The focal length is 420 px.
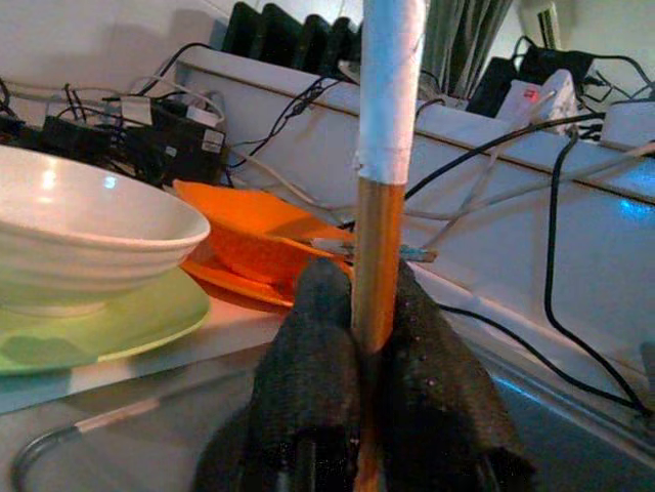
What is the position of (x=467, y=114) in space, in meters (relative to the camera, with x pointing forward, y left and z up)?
(0.470, -0.162, 0.147)

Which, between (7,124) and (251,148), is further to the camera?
(251,148)

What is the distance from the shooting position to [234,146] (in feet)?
2.26

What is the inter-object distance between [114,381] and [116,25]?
682 millimetres

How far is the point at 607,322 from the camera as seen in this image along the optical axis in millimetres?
403

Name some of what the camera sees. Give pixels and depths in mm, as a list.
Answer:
- white bowl (82,235): 173 mm
- green plate (122,319): 237 mm
- shaft (384,154): 63 mm

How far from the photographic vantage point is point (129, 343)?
20.9cm

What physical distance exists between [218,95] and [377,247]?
737 mm

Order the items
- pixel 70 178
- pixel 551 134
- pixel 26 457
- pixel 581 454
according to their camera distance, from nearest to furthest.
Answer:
pixel 26 457
pixel 70 178
pixel 581 454
pixel 551 134

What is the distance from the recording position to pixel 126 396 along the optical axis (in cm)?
19.1

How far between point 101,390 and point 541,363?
16.04 inches

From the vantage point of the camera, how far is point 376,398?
0.07 metres

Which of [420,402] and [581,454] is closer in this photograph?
[420,402]

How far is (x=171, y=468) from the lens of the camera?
165 mm

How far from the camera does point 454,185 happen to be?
0.48m

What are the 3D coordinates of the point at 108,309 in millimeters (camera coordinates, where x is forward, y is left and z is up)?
(244, 131, -41)

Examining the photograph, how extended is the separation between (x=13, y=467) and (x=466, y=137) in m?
0.47

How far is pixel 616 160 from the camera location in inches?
14.83
